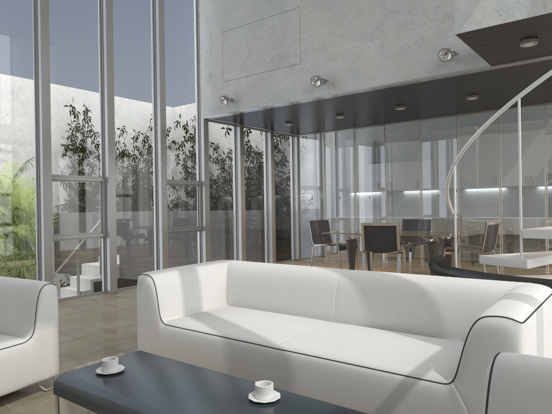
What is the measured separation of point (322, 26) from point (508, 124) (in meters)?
3.51

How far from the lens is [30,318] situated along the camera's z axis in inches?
119

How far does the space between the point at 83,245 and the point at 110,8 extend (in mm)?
3307

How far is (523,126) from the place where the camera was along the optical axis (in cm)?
759

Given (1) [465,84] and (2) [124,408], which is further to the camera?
(1) [465,84]

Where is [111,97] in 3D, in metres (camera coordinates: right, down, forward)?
(-2.30, -1.52, 6.68)

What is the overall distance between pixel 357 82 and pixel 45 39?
3989 mm

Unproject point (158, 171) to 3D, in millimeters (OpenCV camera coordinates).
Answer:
(-1811, -545, 7383)

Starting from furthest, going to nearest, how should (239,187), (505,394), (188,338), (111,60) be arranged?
1. (239,187)
2. (111,60)
3. (188,338)
4. (505,394)

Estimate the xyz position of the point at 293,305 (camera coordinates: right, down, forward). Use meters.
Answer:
(0.13, 0.72, 3.50)

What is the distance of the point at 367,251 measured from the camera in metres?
8.08

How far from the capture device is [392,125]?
8.92 m

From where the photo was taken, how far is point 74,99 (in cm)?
636

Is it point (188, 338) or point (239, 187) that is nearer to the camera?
point (188, 338)

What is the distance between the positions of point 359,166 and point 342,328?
21.7 feet

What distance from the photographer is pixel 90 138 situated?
6540 millimetres

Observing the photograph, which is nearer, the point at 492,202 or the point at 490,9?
the point at 490,9

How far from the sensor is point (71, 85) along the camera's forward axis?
20.8ft

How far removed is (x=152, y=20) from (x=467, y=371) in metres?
6.97

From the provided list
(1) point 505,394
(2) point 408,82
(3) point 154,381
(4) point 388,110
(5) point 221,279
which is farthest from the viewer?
(4) point 388,110

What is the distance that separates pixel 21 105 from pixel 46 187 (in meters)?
1.02

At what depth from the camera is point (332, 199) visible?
383 inches

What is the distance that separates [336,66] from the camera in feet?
21.3
